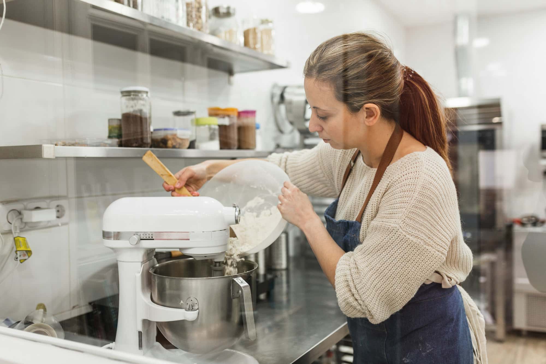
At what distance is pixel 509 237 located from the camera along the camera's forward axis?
87 cm

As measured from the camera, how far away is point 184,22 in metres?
1.43

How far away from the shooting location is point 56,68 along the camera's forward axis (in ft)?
3.66

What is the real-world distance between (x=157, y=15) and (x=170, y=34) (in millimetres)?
70

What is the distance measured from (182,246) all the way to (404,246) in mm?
436

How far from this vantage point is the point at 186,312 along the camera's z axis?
35.2 inches

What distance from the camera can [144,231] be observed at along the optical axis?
2.95ft

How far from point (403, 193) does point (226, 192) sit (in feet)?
1.39

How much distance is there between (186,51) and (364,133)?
755 mm

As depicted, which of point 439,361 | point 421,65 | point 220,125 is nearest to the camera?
point 421,65

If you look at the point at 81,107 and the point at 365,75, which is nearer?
the point at 365,75

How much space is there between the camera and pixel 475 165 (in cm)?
99

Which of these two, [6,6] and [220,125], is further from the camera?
[220,125]

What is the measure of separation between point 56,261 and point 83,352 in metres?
0.32

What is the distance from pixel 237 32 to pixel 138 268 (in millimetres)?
1002

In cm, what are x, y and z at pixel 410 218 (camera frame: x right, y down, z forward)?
(27, 7, 91)

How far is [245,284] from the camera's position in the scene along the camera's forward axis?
922 mm

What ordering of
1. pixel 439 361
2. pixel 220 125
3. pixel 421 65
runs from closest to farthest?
pixel 421 65, pixel 439 361, pixel 220 125

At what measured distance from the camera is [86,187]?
114 cm

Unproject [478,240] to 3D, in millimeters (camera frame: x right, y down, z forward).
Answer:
(424, 120, 954)

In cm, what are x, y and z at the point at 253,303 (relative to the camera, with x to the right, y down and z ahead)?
(-4, 26, 97)

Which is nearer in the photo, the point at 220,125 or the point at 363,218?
the point at 363,218

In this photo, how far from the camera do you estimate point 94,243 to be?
1.08 metres
